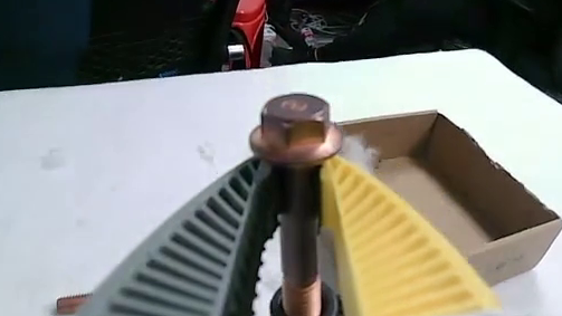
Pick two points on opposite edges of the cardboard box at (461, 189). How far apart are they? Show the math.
Real size ≈ 15.6 cm
Endpoints: (386, 117), (537, 263)
Size in the image = sqrt((537 - 386)^2 + (263 - 117)^2) = 210 px
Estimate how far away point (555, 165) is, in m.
0.520
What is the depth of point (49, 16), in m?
0.435
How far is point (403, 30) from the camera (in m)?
1.689
